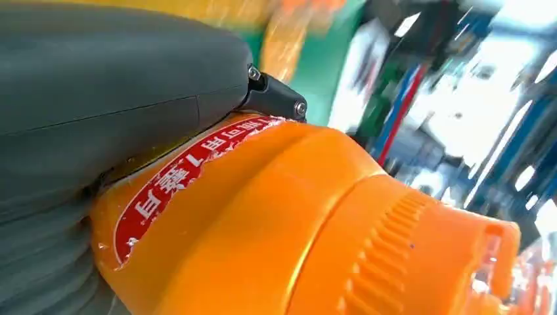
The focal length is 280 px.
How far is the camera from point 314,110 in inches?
31.09

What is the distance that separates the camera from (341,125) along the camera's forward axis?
109.4 centimetres
